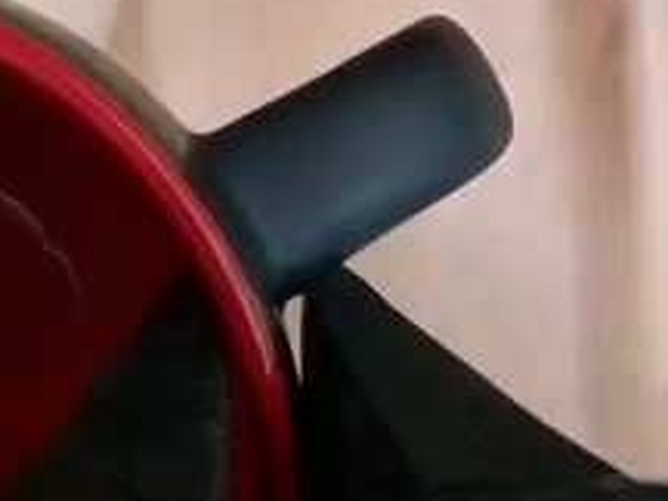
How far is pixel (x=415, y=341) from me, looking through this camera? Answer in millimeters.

89

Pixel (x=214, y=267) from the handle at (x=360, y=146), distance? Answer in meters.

0.027

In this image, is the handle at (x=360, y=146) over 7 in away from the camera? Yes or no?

no

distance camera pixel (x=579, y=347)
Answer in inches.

8.2

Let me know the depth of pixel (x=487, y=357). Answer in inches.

8.2

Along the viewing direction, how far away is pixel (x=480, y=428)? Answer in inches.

2.9

